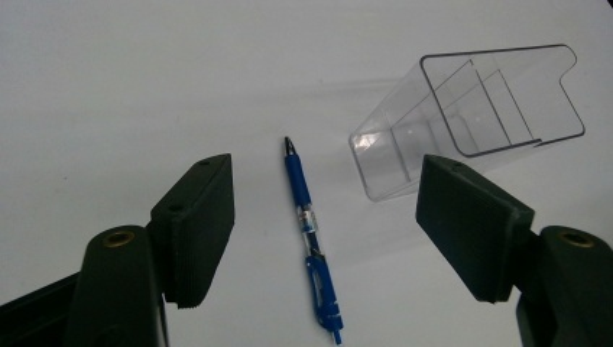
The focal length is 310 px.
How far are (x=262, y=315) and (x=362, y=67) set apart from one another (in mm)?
224

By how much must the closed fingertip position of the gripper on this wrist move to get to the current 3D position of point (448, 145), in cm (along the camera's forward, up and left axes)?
(5.1, 2.1, -6.5)

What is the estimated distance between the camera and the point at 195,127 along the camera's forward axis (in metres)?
0.229

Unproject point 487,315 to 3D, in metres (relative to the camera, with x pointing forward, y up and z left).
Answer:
(0.247, -0.114, -0.145)

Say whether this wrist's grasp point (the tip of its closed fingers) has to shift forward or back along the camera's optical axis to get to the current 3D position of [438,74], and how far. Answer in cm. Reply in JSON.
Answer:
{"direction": "forward", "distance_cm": 7.8}

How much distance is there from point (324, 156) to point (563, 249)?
191mm

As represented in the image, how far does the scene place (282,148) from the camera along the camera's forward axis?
0.795 feet

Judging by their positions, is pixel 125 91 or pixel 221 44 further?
pixel 221 44

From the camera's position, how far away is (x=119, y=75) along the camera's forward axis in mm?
226

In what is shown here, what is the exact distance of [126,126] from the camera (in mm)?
216

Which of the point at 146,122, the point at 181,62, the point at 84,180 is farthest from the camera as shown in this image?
the point at 181,62

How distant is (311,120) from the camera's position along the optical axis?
25.7cm

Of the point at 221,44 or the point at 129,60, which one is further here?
the point at 221,44

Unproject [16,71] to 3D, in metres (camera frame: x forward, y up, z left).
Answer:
(0.208, 0.068, 0.193)

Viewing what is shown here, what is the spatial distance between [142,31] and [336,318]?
0.256 metres

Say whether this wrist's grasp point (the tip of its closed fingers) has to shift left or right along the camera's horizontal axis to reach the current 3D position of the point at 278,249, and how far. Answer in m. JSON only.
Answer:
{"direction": "left", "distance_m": 0.029}

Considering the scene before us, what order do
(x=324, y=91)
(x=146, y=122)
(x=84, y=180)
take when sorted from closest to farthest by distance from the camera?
(x=84, y=180) → (x=146, y=122) → (x=324, y=91)

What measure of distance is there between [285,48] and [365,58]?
7.6 centimetres

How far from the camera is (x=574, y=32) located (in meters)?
0.402

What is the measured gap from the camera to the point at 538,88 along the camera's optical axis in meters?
0.222

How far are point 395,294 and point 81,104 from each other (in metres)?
0.259

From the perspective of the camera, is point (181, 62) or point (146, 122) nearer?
point (146, 122)

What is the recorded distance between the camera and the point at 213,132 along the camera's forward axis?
0.231 m

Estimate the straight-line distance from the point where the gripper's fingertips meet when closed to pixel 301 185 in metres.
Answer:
0.115

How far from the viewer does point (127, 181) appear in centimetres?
20.5

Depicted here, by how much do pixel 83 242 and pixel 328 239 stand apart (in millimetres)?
157

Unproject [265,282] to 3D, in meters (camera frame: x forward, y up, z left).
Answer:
(0.208, -0.073, 0.026)
